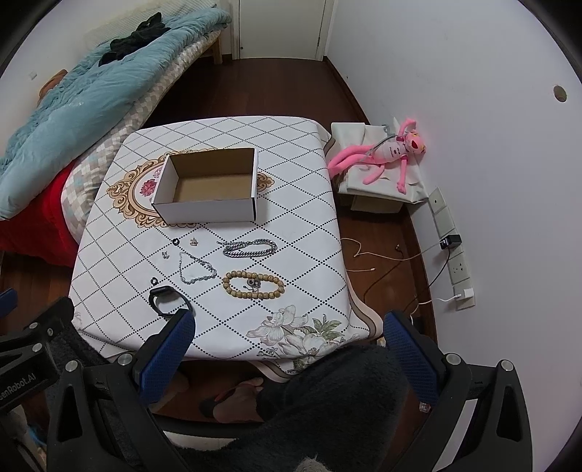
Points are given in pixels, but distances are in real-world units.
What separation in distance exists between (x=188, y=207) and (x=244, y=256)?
0.126 m

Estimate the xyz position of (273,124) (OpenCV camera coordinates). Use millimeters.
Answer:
(-42, -317, 521)

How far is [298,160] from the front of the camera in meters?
0.471

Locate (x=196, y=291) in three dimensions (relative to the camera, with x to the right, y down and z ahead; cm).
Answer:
(-15.2, 7.3, 34.0)

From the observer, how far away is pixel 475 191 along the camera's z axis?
0.494m

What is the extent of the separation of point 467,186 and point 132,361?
0.808 metres

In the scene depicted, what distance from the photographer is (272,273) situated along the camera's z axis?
36.4cm

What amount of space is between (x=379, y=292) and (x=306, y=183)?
579 mm

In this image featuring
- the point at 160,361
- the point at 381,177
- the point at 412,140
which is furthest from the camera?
the point at 381,177

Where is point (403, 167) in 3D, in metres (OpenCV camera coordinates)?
(0.454, -0.316, 0.770)

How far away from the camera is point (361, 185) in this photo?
772mm

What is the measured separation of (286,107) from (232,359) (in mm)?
1450

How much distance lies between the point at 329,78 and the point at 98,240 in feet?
6.707

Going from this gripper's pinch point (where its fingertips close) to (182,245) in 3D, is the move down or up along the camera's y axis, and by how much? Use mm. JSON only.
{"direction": "up", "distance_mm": 39}

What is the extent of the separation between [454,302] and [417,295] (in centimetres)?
21.7

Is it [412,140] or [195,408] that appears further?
[412,140]

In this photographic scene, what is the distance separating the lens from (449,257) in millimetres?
642

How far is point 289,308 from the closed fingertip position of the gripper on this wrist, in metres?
0.223

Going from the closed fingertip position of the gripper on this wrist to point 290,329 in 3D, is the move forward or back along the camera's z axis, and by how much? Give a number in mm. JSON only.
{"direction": "forward", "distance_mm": 201}

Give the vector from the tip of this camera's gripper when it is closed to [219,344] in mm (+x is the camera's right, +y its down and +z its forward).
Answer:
(-110, 115, 180)

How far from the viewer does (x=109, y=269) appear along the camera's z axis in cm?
33.3

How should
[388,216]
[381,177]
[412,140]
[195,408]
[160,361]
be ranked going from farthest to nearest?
[388,216] → [381,177] → [412,140] → [195,408] → [160,361]

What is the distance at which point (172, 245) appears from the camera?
36.7cm

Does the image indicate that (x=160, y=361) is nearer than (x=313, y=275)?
Yes

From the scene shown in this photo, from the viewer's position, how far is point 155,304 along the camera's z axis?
32.1 cm

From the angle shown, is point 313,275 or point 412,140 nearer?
point 313,275

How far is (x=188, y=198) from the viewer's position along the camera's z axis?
0.406m
